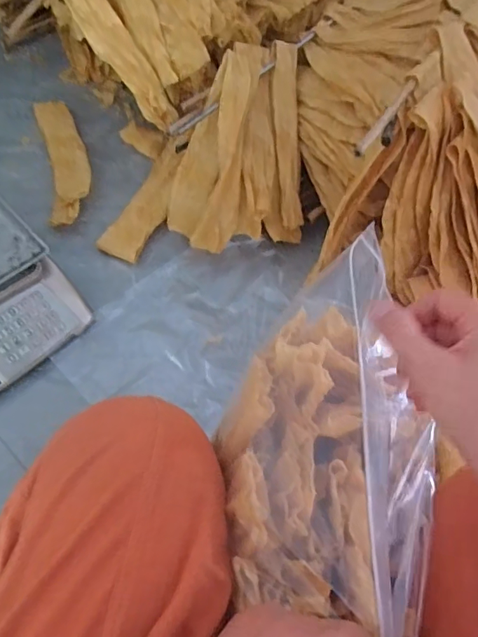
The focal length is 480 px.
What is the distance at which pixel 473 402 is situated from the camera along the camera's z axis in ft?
0.869

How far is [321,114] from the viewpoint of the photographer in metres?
0.845

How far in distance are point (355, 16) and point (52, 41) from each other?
0.777m

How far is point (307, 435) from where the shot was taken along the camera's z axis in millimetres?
381

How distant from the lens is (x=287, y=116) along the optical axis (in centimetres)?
87.2

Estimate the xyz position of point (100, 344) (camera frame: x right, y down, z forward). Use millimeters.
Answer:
(-233, 43, 816)

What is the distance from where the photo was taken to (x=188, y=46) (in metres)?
0.903

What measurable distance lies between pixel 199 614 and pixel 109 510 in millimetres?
88

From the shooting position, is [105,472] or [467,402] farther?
[105,472]

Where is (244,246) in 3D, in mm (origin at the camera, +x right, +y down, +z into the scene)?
(10, -138, 937)

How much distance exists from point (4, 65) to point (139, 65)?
0.483 metres

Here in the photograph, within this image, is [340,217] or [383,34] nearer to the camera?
[340,217]

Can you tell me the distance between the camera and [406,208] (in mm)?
737

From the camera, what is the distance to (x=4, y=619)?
310 mm

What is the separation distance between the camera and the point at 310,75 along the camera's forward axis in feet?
2.892

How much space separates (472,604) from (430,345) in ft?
0.545

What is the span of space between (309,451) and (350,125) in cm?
61.4

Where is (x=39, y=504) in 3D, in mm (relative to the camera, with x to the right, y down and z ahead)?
(-142, 132, 345)

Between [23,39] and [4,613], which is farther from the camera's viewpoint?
[23,39]

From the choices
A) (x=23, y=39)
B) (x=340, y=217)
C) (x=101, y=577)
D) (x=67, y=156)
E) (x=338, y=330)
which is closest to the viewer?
(x=101, y=577)

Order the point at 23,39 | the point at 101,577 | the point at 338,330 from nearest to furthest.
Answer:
the point at 101,577, the point at 338,330, the point at 23,39

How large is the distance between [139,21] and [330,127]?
43.8 centimetres

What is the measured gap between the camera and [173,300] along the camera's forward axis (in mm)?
879
